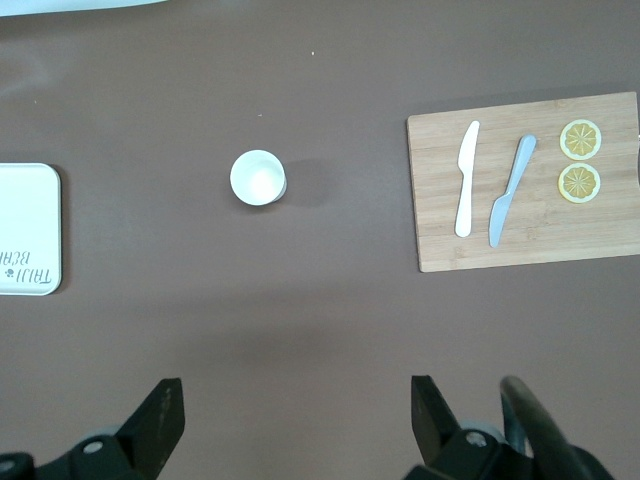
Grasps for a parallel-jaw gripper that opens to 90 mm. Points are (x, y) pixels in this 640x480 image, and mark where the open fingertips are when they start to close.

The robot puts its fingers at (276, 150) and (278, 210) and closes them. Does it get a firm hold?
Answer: Yes

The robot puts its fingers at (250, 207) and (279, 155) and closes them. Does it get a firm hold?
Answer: Yes

